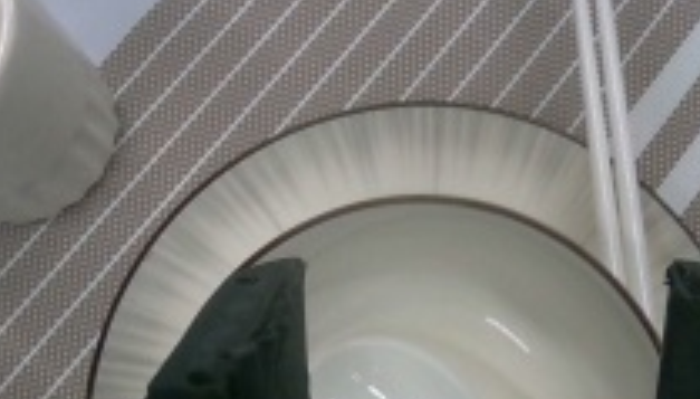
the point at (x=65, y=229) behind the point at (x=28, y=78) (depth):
2 inches
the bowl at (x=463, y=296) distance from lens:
7 inches
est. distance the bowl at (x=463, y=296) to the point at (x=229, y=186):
3 inches
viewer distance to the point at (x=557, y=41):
10 inches
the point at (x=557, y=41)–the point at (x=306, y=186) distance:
4 inches
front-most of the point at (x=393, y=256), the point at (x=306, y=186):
the point at (x=393, y=256)
